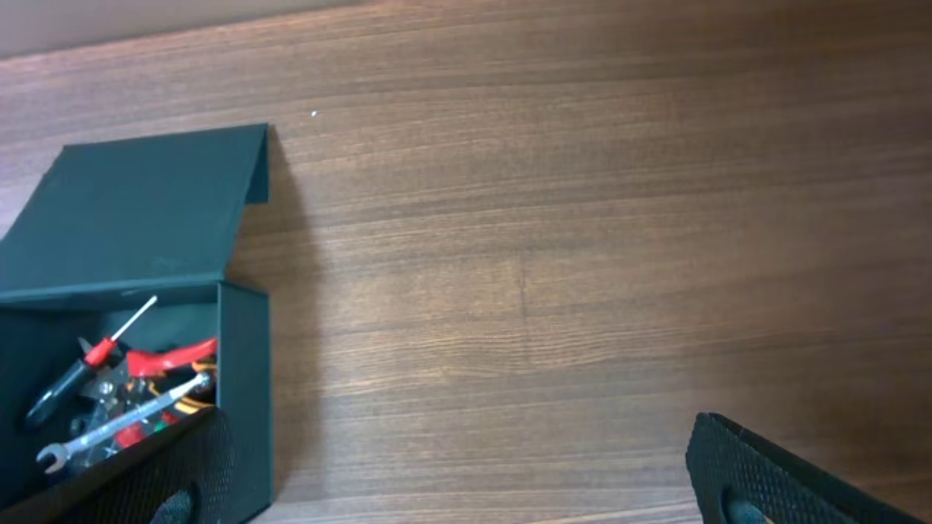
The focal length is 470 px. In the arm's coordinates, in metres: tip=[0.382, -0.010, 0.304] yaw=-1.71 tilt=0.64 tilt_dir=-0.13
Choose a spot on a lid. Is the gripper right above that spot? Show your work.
Lid: pixel (127, 223)
Going straight down, the gripper lands at: (465, 378)
Error right in the image ≈ -0.278 m
Error up in the image ≈ 0.124 m
Image right, in the arm's axes = (cos(yaw), sin(yaw)) = (cos(-1.71), sin(-1.71)) = (-0.139, -0.990)
Image up, in the arm's axes = (-sin(yaw), cos(yaw)) = (0.990, -0.139)
Move = error right · image right + error up · image up = -0.278 · (-0.139, -0.990) + 0.124 · (0.990, -0.139) = (0.161, 0.258) m
New position = tip + move = (0.382, -0.010) + (0.161, 0.258) = (0.543, 0.248) m
Length of the move = √(0.161² + 0.258²) = 0.304 m
Lined up (within 0.02 m)? 0.304 ≥ 0.02, so no
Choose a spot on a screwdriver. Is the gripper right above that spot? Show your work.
Screwdriver: pixel (85, 366)
Going straight down, the gripper lands at: (465, 378)
Error right in the image ≈ -0.318 m
Error up in the image ≈ 0.009 m
Image right, in the arm's axes = (cos(yaw), sin(yaw)) = (cos(-1.71), sin(-1.71)) = (-0.139, -0.990)
Image up, in the arm's axes = (-sin(yaw), cos(yaw)) = (0.990, -0.139)
Move = error right · image right + error up · image up = -0.318 · (-0.139, -0.990) + 0.009 · (0.990, -0.139) = (0.053, 0.314) m
New position = tip + move = (0.382, -0.010) + (0.053, 0.314) = (0.435, 0.304) m
Length of the move = √(0.053² + 0.314²) = 0.318 m
Lined up (within 0.02 m)? 0.318 ≥ 0.02, so no
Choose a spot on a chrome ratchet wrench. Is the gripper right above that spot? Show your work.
Chrome ratchet wrench: pixel (60, 451)
Going straight down, the gripper lands at: (465, 378)
Error right in the image ≈ -0.291 m
Error up in the image ≈ -0.051 m
Image right, in the arm's axes = (cos(yaw), sin(yaw)) = (cos(-1.71), sin(-1.71)) = (-0.139, -0.990)
Image up, in the arm's axes = (-sin(yaw), cos(yaw)) = (0.990, -0.139)
Move = error right · image right + error up · image up = -0.291 · (-0.139, -0.990) + (-0.051) · (0.990, -0.139) = (-0.010, 0.295) m
New position = tip + move = (0.382, -0.010) + (-0.010, 0.295) = (0.372, 0.285) m
Length of the move = √((-0.010)² + 0.295²) = 0.295 m
Lined up (within 0.02 m)? 0.295 ≥ 0.02, so no
